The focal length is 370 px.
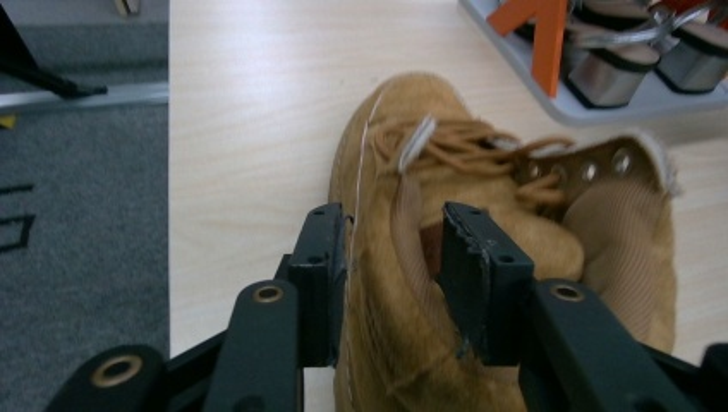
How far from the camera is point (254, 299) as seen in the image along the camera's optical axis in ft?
0.220

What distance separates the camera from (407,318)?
136 mm

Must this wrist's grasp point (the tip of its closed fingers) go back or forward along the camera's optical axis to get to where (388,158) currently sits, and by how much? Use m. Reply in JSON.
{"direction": "forward", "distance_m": 0.084}

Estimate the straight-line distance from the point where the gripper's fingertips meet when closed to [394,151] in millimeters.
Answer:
93

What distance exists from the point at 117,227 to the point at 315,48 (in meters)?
0.910

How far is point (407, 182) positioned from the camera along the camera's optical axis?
7.39 inches

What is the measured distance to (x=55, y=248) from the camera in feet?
3.142

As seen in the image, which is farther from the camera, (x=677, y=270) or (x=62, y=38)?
(x=62, y=38)

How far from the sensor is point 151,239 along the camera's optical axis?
3.285 ft

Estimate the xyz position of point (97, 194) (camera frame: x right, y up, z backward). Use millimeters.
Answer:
(-764, 30, -1062)

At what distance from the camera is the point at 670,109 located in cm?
38.7

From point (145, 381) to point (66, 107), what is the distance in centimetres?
156.1

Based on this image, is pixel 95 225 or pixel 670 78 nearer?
pixel 670 78

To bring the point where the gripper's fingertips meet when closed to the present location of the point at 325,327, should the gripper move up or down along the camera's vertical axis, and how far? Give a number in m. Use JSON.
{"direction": "down", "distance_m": 0.018}

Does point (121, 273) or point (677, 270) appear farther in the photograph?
point (121, 273)

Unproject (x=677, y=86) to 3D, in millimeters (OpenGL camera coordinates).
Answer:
(338, 127, -395)

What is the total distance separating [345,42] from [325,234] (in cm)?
36.0

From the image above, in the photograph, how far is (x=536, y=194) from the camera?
0.186 metres

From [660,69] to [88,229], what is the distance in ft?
4.074

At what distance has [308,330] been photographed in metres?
0.076

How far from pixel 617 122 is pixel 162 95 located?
1380 mm

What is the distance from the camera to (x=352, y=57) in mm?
383

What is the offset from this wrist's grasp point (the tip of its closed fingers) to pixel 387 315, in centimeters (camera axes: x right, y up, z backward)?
(-0.1, -3.6, -3.3)

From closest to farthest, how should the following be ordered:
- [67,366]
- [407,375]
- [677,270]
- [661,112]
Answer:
[407,375], [677,270], [661,112], [67,366]

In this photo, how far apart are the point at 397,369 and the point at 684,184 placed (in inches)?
14.08

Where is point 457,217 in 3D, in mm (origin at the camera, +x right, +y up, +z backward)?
(25, -3, -98)

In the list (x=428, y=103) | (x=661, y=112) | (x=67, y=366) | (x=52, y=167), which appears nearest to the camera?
(x=428, y=103)
